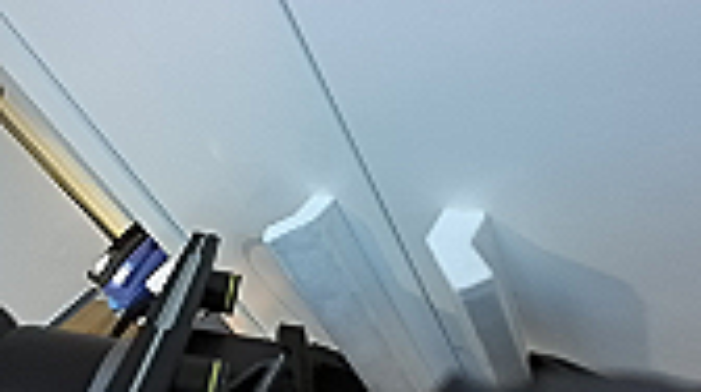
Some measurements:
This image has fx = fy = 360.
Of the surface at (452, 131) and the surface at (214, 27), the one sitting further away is the surface at (214, 27).
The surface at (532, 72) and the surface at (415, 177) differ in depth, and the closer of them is the surface at (532, 72).
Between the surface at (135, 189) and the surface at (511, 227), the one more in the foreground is the surface at (511, 227).
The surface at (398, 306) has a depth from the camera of 18.2 cm.
